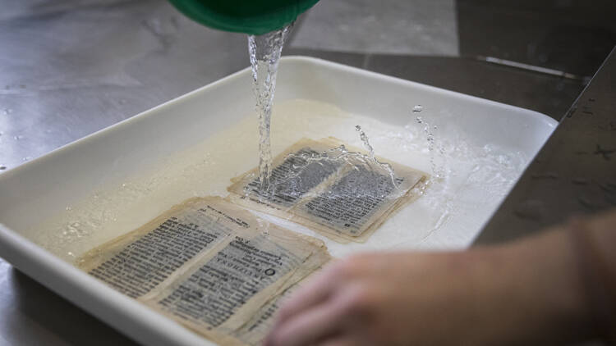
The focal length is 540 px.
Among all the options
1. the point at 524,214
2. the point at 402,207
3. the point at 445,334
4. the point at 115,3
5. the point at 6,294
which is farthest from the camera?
the point at 115,3

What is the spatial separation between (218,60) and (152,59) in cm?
13

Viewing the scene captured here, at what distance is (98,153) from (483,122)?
47cm

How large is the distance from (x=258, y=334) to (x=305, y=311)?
0.46ft

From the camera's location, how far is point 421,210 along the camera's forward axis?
1.94ft

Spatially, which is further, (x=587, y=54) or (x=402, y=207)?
(x=587, y=54)

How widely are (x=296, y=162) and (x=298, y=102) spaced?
0.17m

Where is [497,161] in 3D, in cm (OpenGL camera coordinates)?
(23, 1, -67)

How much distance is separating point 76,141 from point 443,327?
0.46 meters

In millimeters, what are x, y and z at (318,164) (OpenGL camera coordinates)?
(13, 11, -672)

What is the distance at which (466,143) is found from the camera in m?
0.70

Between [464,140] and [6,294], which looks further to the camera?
[464,140]

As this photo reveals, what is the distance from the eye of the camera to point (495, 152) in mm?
683

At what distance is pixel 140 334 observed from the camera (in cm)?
37

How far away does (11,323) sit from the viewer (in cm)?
44

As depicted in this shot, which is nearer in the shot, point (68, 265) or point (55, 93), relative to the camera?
point (68, 265)

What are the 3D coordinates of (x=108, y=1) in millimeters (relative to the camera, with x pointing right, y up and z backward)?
(-500, 430, -1355)

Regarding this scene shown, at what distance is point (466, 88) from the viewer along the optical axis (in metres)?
0.94

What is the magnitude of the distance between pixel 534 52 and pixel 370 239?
0.75 meters

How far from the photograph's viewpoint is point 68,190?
57 cm

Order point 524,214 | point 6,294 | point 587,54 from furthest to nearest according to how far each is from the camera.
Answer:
point 587,54 → point 6,294 → point 524,214

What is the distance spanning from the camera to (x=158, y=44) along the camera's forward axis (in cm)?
112

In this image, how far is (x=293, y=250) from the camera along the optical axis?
52 centimetres
